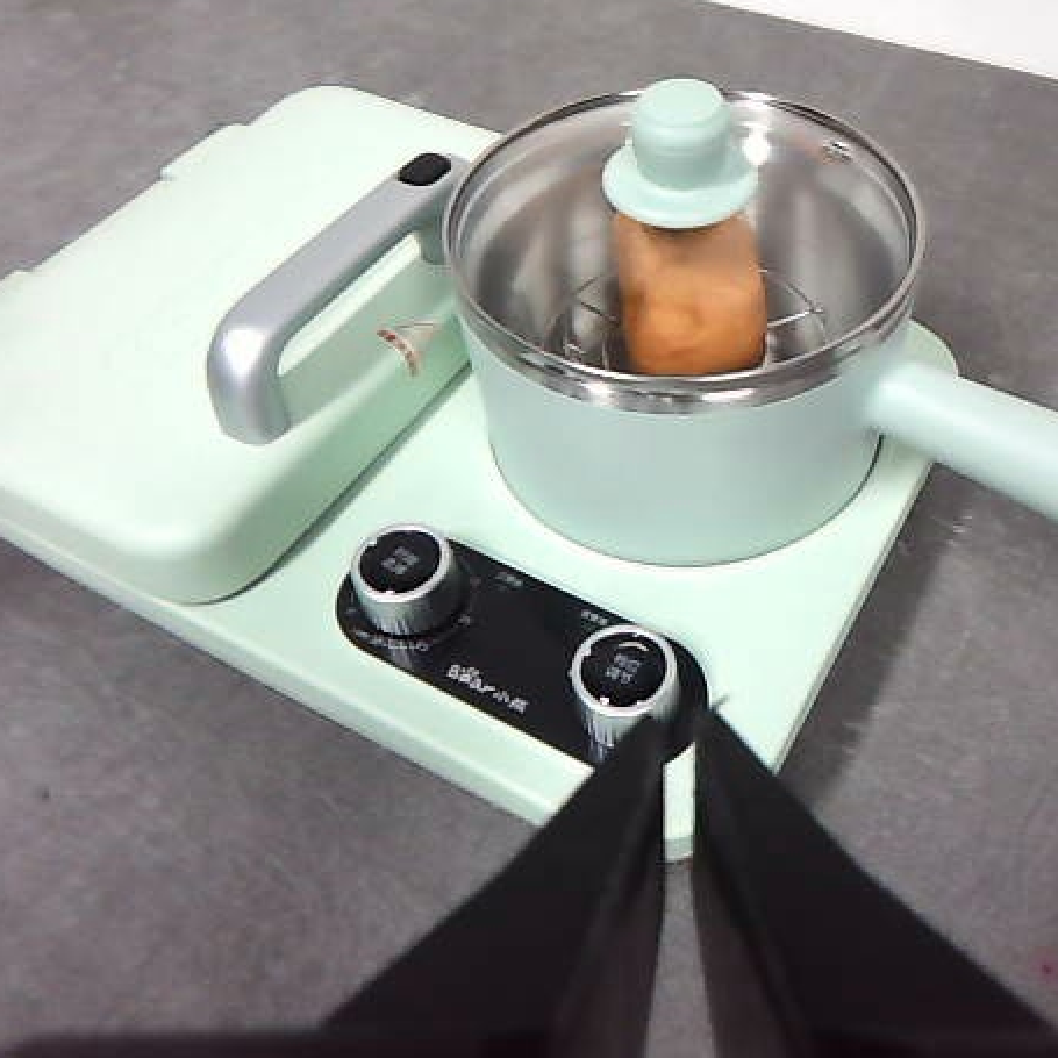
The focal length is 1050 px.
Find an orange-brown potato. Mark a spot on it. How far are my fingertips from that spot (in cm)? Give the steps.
Where the fingertips would meet: pixel (682, 748), depth ≈ 12.3 cm
Orange-brown potato: pixel (689, 280), depth ≈ 33.9 cm
Forward = object depth - fingertip depth = 33.9 - 12.3 = 21.6 cm
Right of the fingertips ≈ 0.4 cm
Down from the fingertips ≈ -10.0 cm
Distance = √(forward² + right² + down²) = √(21.6² + 0.4² + (-10.0)²) = 23.8 cm
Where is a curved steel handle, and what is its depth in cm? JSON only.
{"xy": [254, 331], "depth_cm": 34.6}
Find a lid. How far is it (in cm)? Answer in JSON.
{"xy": [68, 431], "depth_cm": 36.9}
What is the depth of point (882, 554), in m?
0.37
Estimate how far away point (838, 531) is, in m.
0.38
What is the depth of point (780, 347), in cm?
39.8
